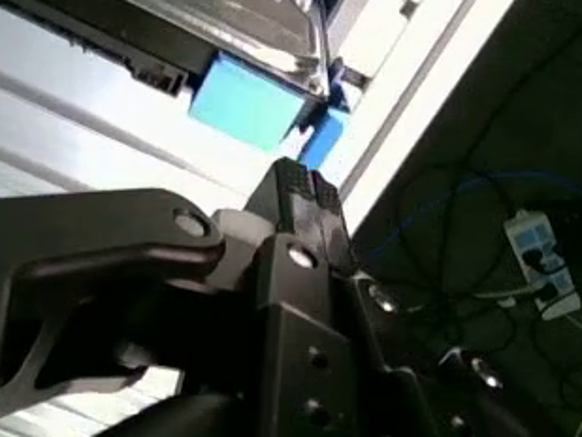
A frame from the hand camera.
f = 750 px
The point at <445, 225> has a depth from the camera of 135.9 cm.
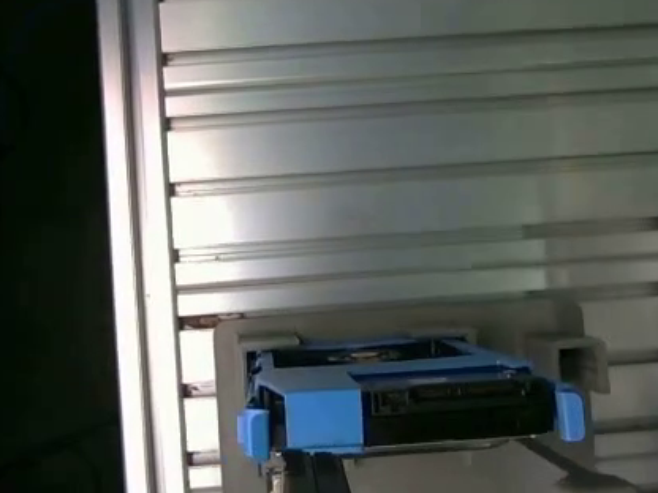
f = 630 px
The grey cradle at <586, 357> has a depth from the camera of 35.1 cm.
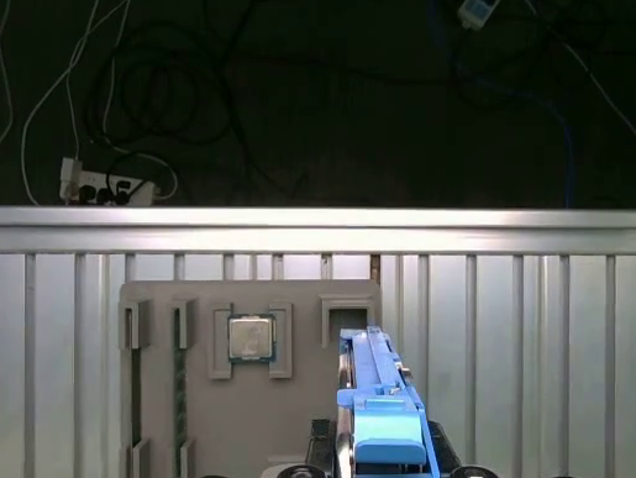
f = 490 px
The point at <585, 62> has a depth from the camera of 122.5 cm.
